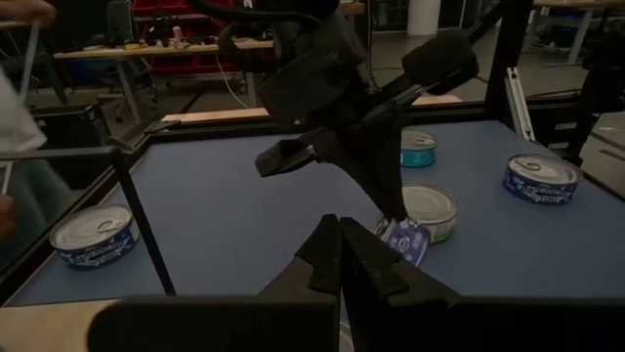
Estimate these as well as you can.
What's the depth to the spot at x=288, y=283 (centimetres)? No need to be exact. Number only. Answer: 6
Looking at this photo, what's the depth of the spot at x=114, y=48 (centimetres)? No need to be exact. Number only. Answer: 277
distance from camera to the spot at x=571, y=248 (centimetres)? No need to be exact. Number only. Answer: 34
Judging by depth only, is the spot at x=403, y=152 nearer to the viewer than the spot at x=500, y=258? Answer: no
